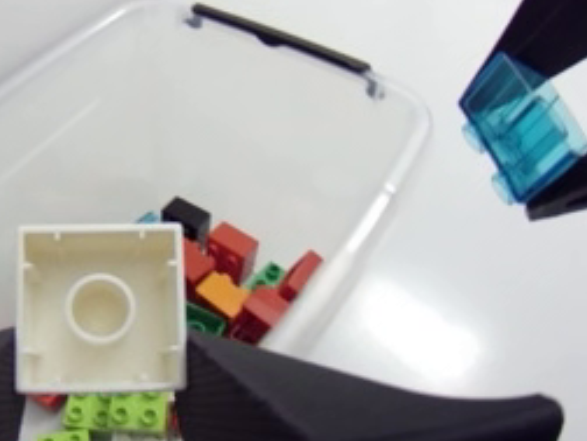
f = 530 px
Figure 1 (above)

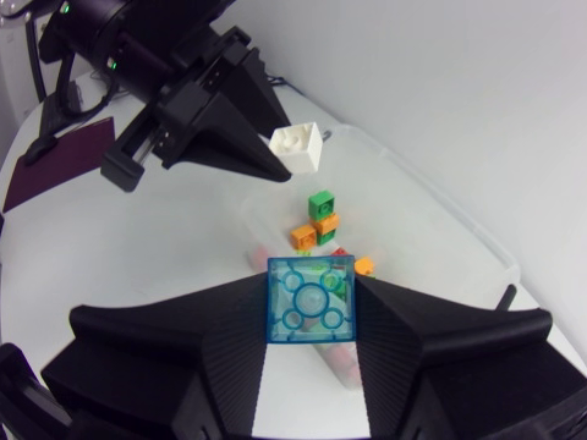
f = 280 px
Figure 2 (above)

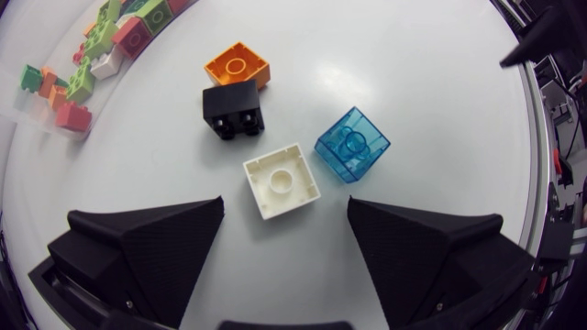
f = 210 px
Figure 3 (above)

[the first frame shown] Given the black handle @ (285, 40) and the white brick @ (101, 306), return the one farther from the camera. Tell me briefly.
Probably the black handle.
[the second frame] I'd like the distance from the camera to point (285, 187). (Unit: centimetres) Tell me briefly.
35.2 cm.
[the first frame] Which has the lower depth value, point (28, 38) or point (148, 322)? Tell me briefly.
Point (148, 322), by the look of it.
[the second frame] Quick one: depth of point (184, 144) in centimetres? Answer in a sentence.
I'd estimate 13.3 cm.
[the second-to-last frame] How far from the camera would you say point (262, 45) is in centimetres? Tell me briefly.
Somewhere near 89.4 cm.
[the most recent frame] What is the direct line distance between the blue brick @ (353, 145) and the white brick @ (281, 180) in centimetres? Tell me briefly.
4.5 cm
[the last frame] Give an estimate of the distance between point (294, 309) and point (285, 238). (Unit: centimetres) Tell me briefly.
Close to 5.1 cm.
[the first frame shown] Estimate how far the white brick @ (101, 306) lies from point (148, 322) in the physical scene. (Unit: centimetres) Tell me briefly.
approx 0.9 cm
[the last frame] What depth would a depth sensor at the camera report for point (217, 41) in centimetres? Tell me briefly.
Depth: 15.7 cm.
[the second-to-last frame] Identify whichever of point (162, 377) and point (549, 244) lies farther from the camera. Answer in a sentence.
Point (549, 244) is the farther one.
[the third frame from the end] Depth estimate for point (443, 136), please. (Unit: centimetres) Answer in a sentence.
I'd say 50.5 cm.
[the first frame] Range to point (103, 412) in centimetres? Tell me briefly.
About 27.6 cm.
